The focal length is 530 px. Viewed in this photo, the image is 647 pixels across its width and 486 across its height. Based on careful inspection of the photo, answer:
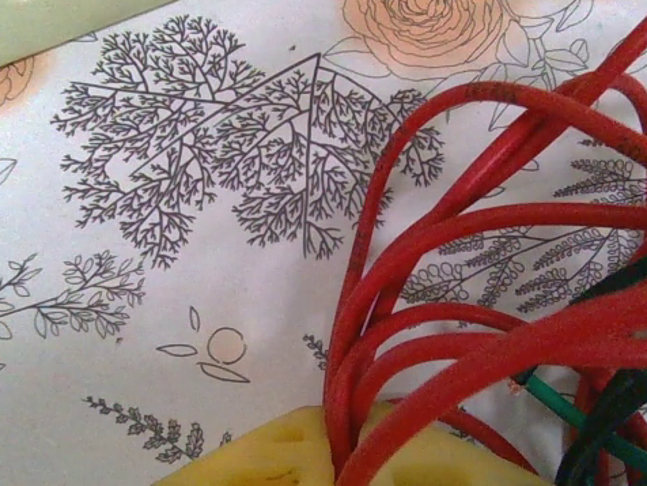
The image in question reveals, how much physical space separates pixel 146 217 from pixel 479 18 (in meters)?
0.087

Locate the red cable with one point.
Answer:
(510, 255)

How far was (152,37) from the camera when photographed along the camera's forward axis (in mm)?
125

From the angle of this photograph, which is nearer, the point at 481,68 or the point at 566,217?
the point at 566,217

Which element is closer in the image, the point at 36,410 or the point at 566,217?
the point at 566,217

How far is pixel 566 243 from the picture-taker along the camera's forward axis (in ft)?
0.344

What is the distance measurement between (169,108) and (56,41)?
1.20 inches

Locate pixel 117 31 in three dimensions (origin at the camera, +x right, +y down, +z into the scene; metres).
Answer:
(-0.049, -0.050, 0.125)

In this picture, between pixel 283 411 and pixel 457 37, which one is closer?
pixel 283 411

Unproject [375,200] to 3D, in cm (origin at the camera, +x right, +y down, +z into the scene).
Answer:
(1.1, -0.9, 10.7)

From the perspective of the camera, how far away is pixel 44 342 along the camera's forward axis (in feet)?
0.346

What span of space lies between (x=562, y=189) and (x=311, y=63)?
61 mm

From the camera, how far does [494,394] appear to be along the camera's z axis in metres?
0.098

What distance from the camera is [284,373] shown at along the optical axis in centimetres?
10.1

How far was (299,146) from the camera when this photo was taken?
0.114 m

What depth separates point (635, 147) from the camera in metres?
0.063

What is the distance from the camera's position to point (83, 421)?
10.1cm

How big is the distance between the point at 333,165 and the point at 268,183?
0.047 ft
